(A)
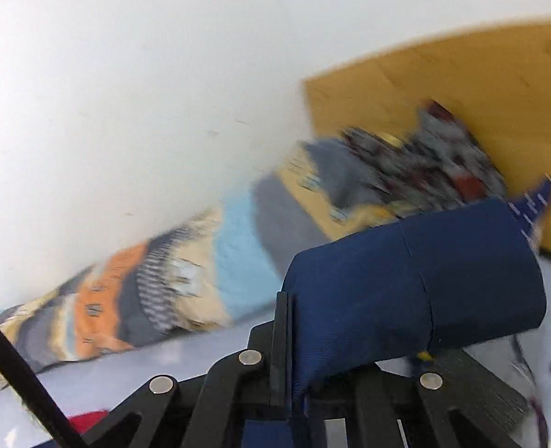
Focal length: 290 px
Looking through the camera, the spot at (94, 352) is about 549 millimetres away.
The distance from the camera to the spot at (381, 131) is 691 millimetres.
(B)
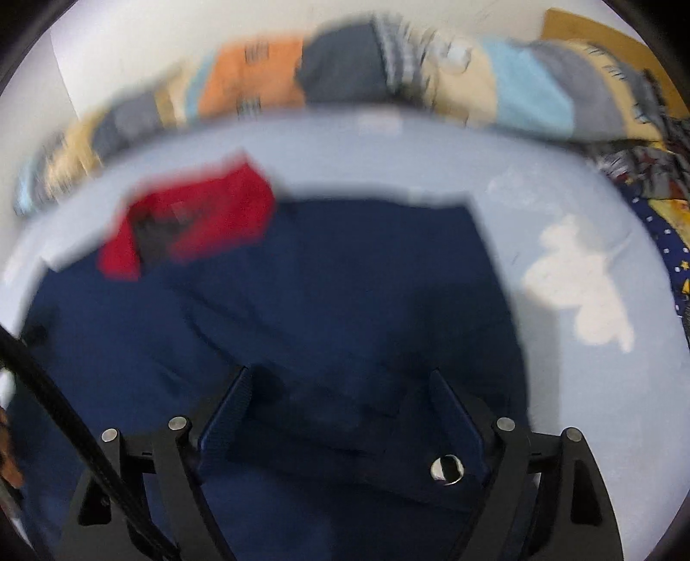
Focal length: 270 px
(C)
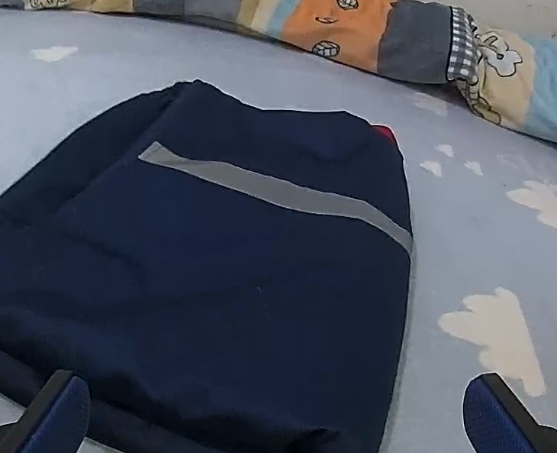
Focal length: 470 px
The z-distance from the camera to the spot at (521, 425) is 82 millimetres.
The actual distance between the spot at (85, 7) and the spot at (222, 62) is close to 387 millimetres.
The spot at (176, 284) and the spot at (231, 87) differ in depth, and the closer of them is the spot at (176, 284).
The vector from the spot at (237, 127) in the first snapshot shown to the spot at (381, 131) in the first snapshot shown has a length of 557 millimetres.
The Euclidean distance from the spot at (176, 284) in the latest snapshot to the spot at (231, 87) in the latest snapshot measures 419 millimetres.
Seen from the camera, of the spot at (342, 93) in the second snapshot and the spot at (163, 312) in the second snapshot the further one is the spot at (342, 93) in the second snapshot.
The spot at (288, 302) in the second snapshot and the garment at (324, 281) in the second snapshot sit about 22 millimetres from each other.
